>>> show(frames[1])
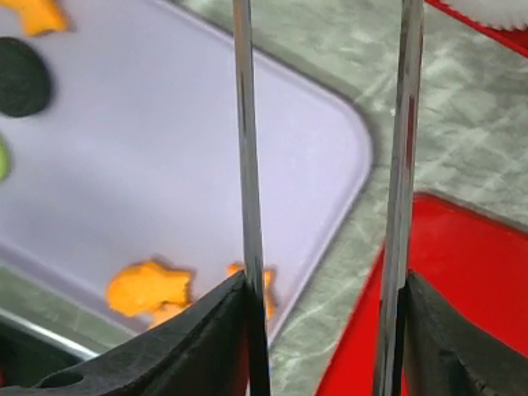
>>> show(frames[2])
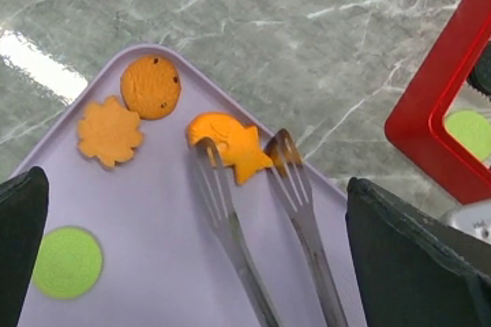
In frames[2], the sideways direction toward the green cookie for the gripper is left.
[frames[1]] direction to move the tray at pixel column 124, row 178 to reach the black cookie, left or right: left
